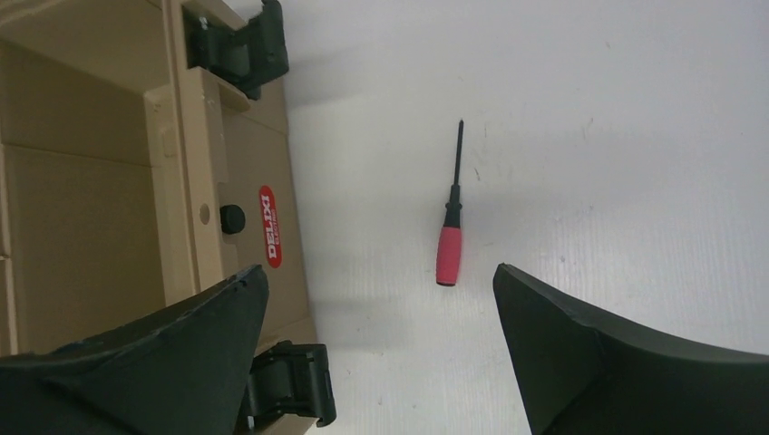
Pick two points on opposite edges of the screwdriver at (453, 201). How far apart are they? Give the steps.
Real size ≈ 16.2 cm
Opposite edges: (445, 286), (462, 121)
Size in pixels = √((462 - 445)² + (286 - 121)²) = 166 px
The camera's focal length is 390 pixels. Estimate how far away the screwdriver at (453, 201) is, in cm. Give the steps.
Distance = focal length · real size / size in pixels = 390 · 16.2 / 166 = 38.1 cm
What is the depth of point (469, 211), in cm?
38.0
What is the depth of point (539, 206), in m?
0.361
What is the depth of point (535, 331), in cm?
10.8
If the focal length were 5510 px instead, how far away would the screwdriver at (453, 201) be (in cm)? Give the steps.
Distance = focal length · real size / size in pixels = 5510 · 16.2 / 166 = 537.7 cm
